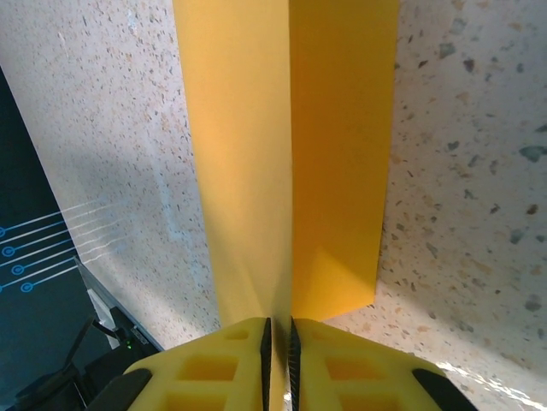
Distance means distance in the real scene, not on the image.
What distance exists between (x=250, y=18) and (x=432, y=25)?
42mm

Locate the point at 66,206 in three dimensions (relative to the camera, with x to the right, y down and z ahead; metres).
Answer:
(-0.311, -0.003, 0.495)

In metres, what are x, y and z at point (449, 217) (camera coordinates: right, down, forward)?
(0.042, 0.002, 0.081)

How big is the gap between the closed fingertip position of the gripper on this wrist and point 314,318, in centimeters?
1.3

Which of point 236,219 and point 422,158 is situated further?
point 236,219

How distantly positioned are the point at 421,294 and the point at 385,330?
23mm

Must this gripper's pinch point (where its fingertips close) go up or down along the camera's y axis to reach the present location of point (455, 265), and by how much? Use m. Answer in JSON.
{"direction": "up", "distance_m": 0.020}

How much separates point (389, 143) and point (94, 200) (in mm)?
340

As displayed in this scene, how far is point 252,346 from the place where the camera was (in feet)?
0.235

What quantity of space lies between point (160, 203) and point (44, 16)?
17.6 cm

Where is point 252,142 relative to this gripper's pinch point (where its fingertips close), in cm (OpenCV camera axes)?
(-0.8, -5.4, 0.5)

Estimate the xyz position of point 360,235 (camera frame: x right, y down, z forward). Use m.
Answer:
(0.024, 0.007, 0.093)

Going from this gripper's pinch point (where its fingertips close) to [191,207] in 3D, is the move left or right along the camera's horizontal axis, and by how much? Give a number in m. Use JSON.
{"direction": "left", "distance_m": 0.047}

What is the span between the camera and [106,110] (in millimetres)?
226

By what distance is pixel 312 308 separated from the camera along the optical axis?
0.320 ft

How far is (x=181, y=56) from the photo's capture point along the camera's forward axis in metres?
0.131

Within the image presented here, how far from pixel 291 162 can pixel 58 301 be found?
711 mm

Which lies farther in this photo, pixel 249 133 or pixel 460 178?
pixel 249 133

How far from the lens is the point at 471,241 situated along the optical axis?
0.259ft

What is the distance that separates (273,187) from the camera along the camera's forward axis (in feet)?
0.303

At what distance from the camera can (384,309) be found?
4.21 inches

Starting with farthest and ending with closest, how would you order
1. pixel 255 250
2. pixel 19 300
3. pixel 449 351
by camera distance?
pixel 19 300 → pixel 255 250 → pixel 449 351

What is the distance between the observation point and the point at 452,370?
0.315 feet

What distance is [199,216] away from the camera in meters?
0.179

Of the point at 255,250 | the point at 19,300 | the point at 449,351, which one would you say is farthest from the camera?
the point at 19,300

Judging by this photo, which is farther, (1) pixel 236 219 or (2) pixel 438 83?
(1) pixel 236 219
